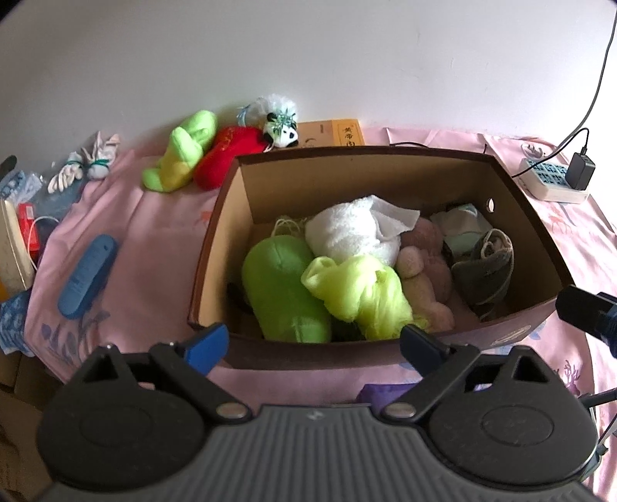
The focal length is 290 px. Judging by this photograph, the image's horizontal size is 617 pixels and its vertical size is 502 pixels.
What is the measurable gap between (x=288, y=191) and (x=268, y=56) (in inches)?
11.84

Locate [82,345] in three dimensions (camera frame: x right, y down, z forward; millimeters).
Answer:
(-321, 121, 278)

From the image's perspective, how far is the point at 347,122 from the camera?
1.706ft

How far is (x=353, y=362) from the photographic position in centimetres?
20.5

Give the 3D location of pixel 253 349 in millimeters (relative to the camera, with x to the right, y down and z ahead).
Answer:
(-43, 61, 180)

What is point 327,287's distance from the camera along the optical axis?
0.668ft

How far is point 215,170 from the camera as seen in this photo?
412mm

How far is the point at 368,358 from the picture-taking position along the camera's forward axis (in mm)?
196

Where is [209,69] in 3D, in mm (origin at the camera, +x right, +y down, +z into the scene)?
(-203, -350, 427)

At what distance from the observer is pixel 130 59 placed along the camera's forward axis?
0.372 m

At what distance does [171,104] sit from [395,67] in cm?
44.9

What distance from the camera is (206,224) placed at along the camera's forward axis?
0.398 meters

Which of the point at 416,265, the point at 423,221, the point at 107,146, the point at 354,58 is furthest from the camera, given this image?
the point at 107,146

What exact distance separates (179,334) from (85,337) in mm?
159

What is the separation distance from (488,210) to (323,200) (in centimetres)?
21.4

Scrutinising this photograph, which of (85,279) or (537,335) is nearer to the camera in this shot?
(537,335)

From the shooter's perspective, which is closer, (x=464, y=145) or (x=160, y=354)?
(x=160, y=354)

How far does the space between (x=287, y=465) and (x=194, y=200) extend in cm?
45.2

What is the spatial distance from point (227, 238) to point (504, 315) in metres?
0.308

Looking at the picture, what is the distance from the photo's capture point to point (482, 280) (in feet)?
0.738

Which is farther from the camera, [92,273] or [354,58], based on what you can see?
[354,58]

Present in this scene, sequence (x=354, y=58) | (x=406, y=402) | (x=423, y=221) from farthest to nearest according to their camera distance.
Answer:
(x=354, y=58) > (x=423, y=221) > (x=406, y=402)

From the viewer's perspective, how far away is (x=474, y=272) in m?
0.230
